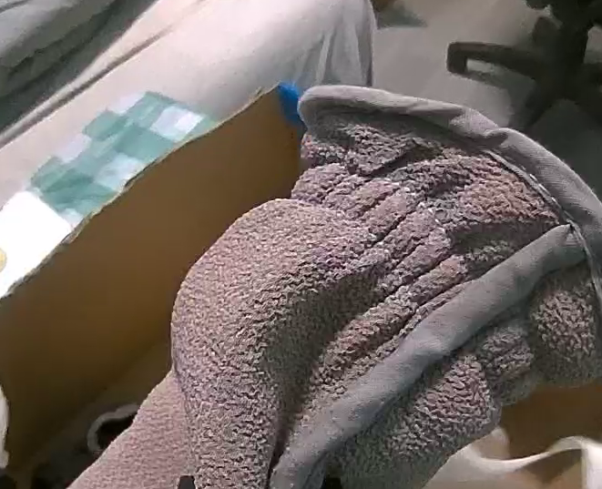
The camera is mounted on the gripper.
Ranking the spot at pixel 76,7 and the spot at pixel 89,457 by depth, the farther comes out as the spot at pixel 76,7.
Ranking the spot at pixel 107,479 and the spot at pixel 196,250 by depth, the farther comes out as the spot at pixel 196,250.
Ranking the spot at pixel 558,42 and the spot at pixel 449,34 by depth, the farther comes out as the spot at pixel 449,34.
